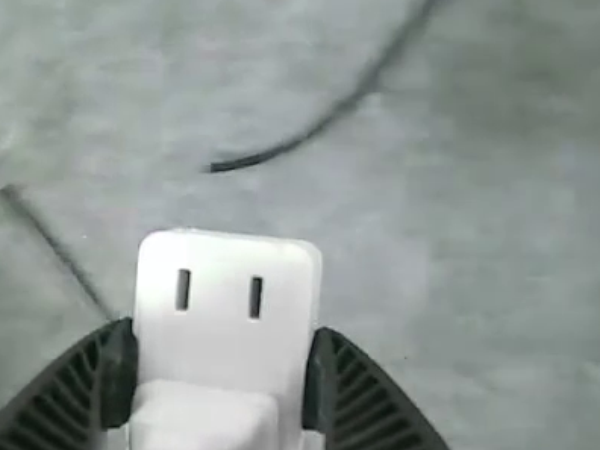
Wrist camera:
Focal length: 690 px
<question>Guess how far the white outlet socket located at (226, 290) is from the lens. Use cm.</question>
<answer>around 12.3 cm</answer>
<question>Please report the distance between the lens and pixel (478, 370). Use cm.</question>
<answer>around 27.8 cm</answer>
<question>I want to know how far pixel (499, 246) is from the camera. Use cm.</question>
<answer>around 27.4 cm</answer>
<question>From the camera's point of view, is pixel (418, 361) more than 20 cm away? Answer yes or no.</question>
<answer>yes</answer>
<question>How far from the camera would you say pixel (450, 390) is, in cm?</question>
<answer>around 27.9 cm</answer>
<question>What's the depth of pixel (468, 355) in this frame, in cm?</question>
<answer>around 27.8 cm</answer>
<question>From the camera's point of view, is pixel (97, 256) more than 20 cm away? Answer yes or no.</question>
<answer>yes</answer>
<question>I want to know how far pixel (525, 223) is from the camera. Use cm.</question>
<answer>around 27.3 cm</answer>
